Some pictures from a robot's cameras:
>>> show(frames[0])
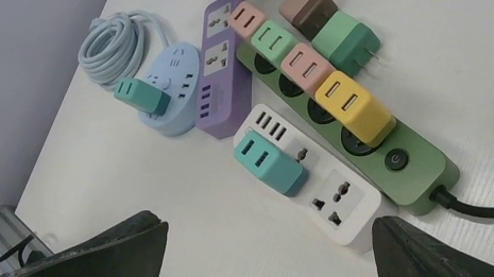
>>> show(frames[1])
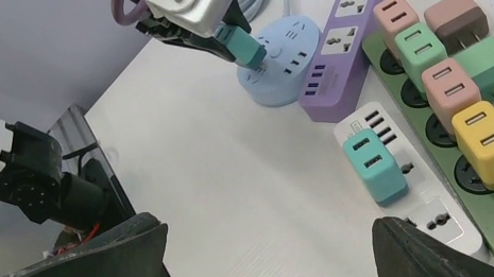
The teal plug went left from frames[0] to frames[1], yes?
No

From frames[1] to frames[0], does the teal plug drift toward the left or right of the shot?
Left

